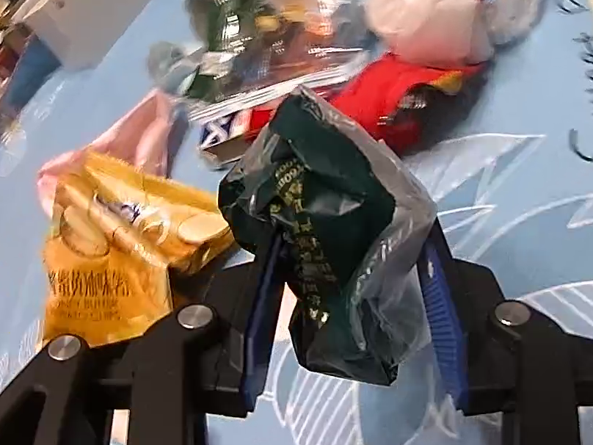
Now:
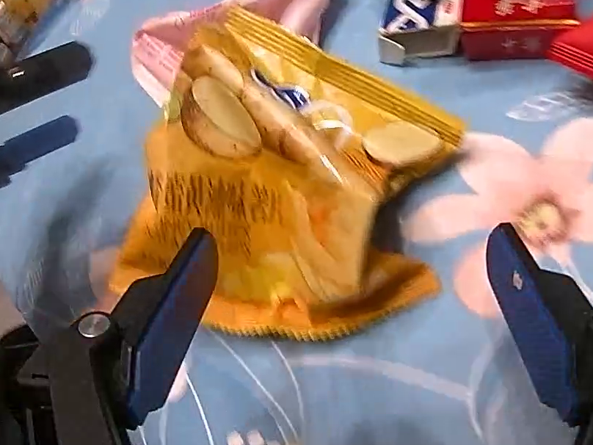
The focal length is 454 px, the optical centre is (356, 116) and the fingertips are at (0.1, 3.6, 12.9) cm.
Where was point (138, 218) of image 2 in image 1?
[47, 303]
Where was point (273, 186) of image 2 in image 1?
[122, 271]
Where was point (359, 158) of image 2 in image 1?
[176, 242]
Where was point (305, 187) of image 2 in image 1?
[135, 268]
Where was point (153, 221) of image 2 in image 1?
[55, 304]
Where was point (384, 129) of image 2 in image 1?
[191, 220]
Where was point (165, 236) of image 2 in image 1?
[64, 313]
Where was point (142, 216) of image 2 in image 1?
[49, 301]
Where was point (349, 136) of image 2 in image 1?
[169, 229]
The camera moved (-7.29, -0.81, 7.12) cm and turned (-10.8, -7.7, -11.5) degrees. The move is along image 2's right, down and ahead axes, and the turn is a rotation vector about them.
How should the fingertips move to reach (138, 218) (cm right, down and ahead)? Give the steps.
In image 1: (47, 303)
Lens distortion: too large to triangulate
Estimated depth: about 15.5 cm
Right of the camera: about -8.3 cm
Down from the camera: about 3.9 cm
From the fingertips = (right, down, depth) - fingertips = (-8.3, 3.9, 15.5) - (0.1, 3.6, 12.9) = (-8.4, 0.3, 2.6) cm
Between the fingers? no
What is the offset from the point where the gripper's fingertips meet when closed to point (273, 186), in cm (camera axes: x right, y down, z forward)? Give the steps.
In image 1: (122, 271)
Lens distortion: too large to triangulate
Estimated depth: about 15.7 cm
Right of the camera = (x - centre x) * depth / focal length = (273 - 356) * 15.7 / 454 = -2.9 cm
Down from the camera = (y - centre y) * depth / focal length = (186 - 116) * 15.7 / 454 = 2.4 cm
From the fingertips = (right, down, depth) - fingertips = (-2.9, 2.4, 15.7) - (0.1, 3.6, 12.9) = (-3.0, -1.2, 2.8) cm
Between the fingers? no
